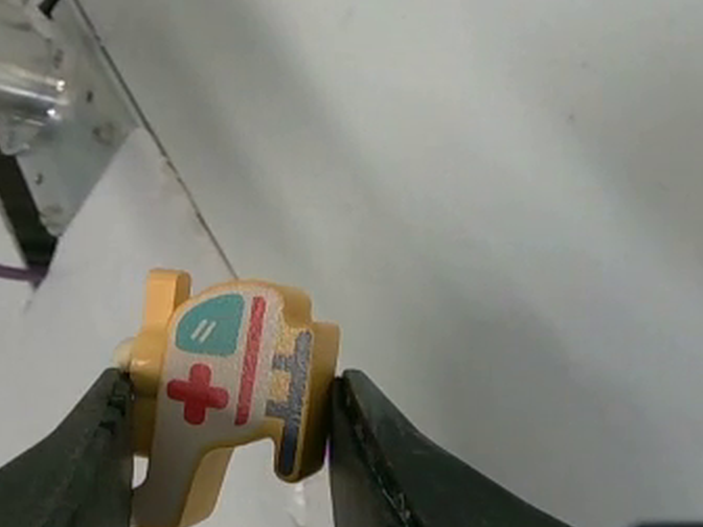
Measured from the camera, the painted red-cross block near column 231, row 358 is 0.144 meters away.
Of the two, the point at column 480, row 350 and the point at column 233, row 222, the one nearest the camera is the point at column 480, row 350.
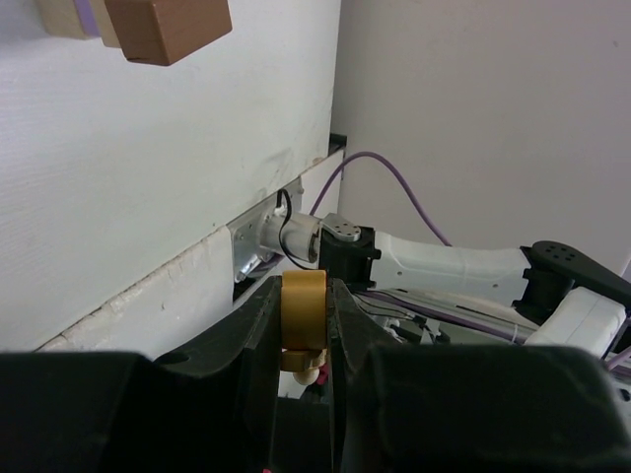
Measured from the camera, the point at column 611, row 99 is 0.547 meters away.
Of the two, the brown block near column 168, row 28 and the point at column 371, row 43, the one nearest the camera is the brown block near column 168, row 28.
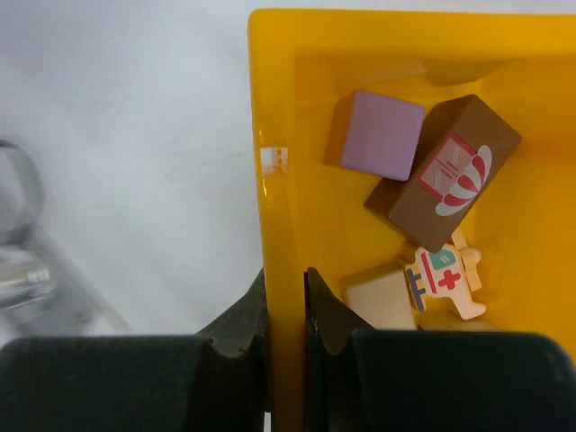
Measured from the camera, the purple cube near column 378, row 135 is 0.156 meters away.
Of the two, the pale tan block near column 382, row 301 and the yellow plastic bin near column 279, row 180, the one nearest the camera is the yellow plastic bin.
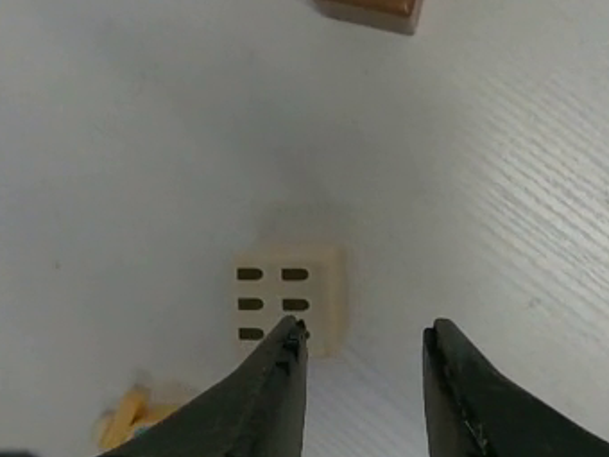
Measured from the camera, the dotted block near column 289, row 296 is 0.198 meters away.
